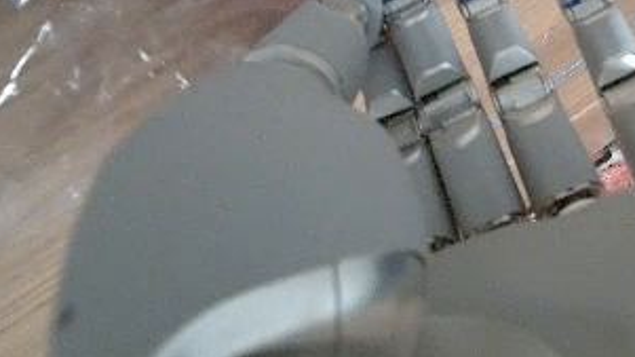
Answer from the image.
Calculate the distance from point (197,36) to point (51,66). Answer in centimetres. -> They're about 3.6 cm apart.
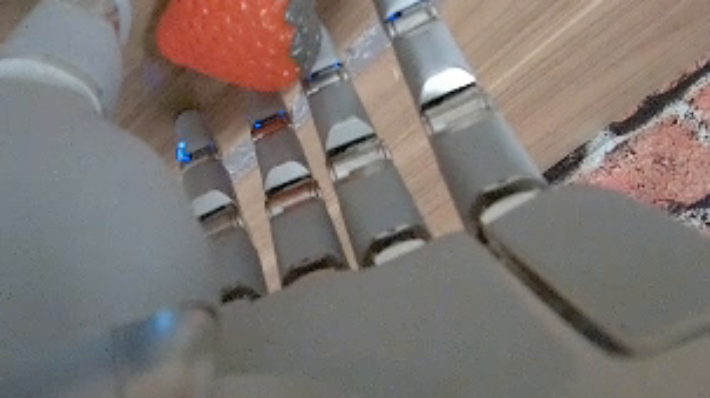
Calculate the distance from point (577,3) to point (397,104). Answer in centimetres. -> They're about 10.1 cm apart.
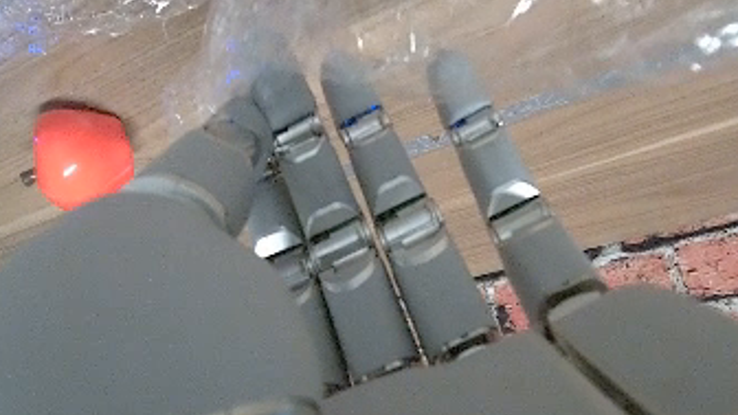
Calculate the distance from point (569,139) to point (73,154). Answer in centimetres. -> They're about 34.6 cm apart.
